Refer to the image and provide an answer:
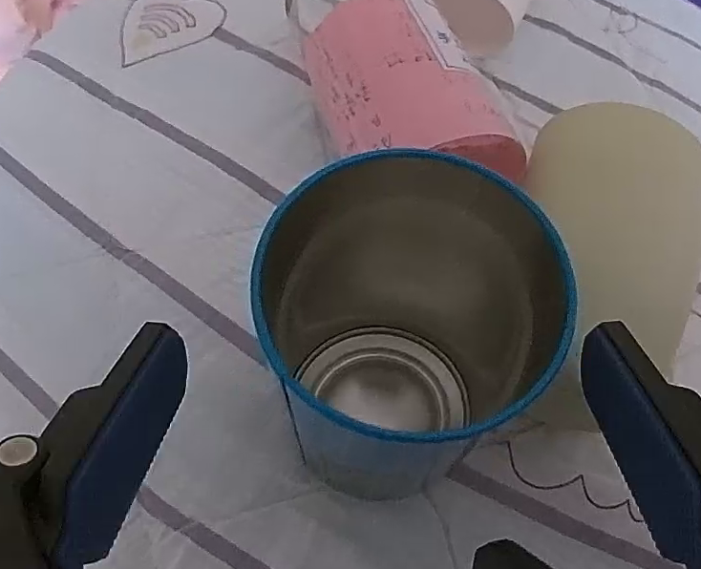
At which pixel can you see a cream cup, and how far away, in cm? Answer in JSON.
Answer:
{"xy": [622, 249], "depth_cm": 16.8}

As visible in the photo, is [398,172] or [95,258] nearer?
[398,172]

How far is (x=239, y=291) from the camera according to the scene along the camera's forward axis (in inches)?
8.58

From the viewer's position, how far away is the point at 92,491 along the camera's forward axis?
0.08 meters

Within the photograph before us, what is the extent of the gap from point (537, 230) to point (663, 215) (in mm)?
84

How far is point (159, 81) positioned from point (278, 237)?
0.606 ft

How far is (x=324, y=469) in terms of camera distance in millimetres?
161

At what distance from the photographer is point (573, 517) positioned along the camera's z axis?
185 millimetres

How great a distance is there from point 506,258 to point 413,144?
71mm

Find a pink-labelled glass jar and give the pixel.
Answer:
[392,58]

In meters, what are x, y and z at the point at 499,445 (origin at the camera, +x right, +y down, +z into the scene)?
(0.051, 0.058, 0.198)

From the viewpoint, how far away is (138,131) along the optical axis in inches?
9.73

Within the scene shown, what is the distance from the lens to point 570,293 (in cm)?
11.0

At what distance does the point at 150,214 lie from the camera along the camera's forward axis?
0.23 m

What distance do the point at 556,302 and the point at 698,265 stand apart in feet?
0.34

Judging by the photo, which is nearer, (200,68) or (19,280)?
(19,280)

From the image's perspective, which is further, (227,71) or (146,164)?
(227,71)

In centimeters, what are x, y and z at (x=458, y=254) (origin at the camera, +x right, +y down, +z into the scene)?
(2.6, -0.7, 13.9)

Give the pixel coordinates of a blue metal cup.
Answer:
[413, 306]

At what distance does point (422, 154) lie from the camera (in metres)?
0.12
